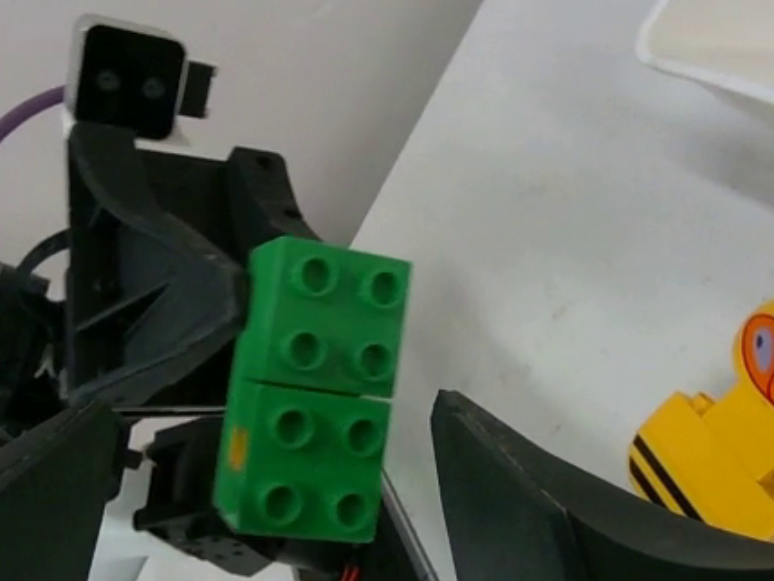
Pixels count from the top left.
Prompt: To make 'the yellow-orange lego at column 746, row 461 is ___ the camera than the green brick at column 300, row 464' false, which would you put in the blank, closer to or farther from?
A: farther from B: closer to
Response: B

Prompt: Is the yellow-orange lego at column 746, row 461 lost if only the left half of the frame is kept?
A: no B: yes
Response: B

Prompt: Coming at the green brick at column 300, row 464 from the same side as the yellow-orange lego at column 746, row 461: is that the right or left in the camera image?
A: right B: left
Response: A

